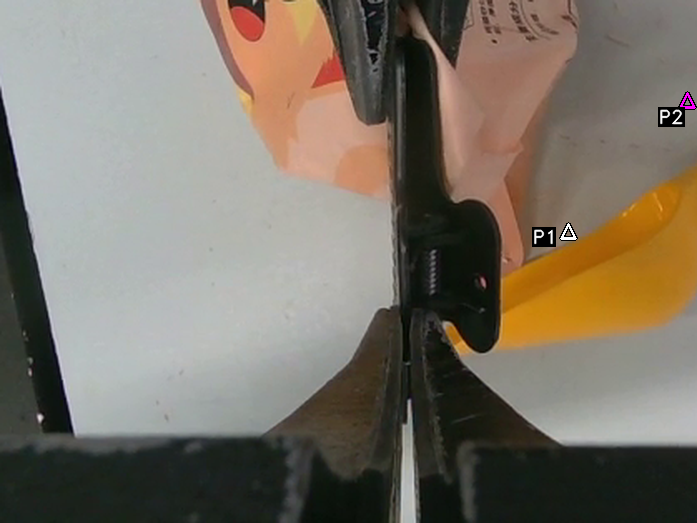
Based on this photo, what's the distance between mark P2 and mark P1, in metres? 0.079 m
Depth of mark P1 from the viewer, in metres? 0.294 m
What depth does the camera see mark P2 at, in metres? 0.279 m
